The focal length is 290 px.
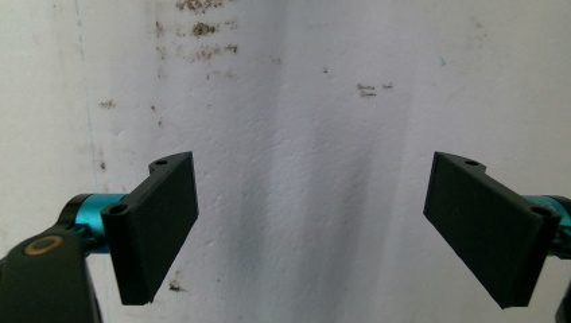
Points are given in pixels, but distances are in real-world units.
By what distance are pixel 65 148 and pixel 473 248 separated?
0.183m

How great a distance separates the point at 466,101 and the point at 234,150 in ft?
0.368

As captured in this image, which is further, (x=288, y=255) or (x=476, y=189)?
(x=288, y=255)

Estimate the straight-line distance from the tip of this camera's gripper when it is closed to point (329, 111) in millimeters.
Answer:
42

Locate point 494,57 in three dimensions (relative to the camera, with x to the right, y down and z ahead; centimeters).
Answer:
(9.5, -4.7, 13.1)

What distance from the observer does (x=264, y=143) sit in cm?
14.4

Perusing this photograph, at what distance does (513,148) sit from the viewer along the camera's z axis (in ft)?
0.453

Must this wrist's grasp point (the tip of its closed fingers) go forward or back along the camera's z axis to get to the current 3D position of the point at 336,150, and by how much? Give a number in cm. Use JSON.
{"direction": "forward", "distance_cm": 2.9}

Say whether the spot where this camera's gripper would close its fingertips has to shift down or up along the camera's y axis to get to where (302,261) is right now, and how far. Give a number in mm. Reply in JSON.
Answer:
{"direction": "down", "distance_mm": 46}

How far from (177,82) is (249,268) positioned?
102 mm

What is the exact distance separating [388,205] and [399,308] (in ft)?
0.196

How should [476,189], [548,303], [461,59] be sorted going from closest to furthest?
[476,189] < [461,59] < [548,303]

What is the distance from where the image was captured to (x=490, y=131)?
0.137 m

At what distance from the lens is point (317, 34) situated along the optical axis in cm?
13.3

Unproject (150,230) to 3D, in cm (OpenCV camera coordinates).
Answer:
(-3.4, 1.7, 7.3)

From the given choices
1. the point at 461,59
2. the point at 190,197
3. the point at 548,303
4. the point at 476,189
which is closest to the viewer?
the point at 476,189

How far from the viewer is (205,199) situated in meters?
0.151

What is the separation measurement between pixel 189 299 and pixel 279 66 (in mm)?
134

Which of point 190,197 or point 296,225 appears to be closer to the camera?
point 190,197

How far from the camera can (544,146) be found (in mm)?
137

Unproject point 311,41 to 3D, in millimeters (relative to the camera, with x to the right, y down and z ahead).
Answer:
(12, -55, 134)

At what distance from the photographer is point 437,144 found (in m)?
0.140

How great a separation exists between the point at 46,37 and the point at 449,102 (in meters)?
0.195

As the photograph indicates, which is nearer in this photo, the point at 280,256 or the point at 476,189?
the point at 476,189

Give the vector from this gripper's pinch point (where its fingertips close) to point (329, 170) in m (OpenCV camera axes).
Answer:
(0.012, -0.003, 0.031)

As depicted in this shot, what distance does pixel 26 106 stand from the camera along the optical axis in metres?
0.147

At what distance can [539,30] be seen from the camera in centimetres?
12.8
